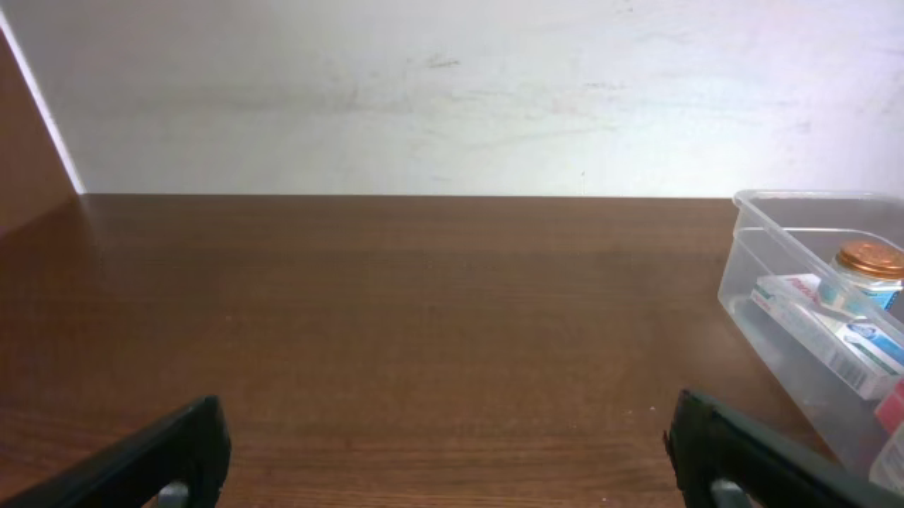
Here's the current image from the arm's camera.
jaw tips to the container @ (773,253) forward along the gripper's pointing direction	22.9 centimeters
the container @ (773,253) lateral position vs fingertips	Right: 23.4 centimeters
range to the jar	32.7 centimeters
TCP lateral offset to the jar	Right: 29.9 centimeters
